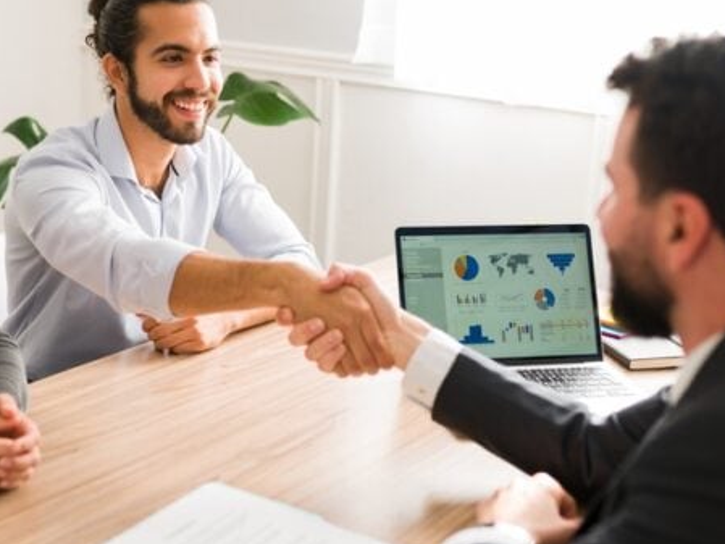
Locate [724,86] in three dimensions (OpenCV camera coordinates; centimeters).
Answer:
(28, -15, 92)

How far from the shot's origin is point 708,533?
2.70 ft

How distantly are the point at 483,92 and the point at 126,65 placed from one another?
1234mm

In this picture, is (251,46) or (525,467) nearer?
(525,467)

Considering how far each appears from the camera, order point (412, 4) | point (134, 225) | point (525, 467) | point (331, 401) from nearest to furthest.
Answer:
point (525, 467) < point (331, 401) < point (134, 225) < point (412, 4)

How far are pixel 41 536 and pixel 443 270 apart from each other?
2.75 ft

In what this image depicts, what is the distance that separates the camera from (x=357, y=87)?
10.9 feet

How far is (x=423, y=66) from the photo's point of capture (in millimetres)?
3130

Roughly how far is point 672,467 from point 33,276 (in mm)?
1475

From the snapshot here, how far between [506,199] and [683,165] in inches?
89.0

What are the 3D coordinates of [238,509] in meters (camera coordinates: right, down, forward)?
(-0.14, 0.27, 1.27)

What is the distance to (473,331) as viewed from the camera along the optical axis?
1.81 m

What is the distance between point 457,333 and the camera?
1.80 meters

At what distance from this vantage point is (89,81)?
12.5 feet

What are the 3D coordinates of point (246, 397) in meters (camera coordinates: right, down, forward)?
(-0.17, 0.19, 1.65)

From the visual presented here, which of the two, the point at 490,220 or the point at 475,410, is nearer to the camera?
the point at 475,410

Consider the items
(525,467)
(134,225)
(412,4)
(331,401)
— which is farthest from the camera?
(412,4)

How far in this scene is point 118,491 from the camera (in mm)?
1306

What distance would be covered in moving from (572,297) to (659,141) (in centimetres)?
95

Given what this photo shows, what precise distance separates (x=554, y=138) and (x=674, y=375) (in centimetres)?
127

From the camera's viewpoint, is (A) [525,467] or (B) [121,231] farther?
(B) [121,231]

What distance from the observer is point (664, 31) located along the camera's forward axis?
9.20ft

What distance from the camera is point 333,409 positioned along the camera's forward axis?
5.33ft
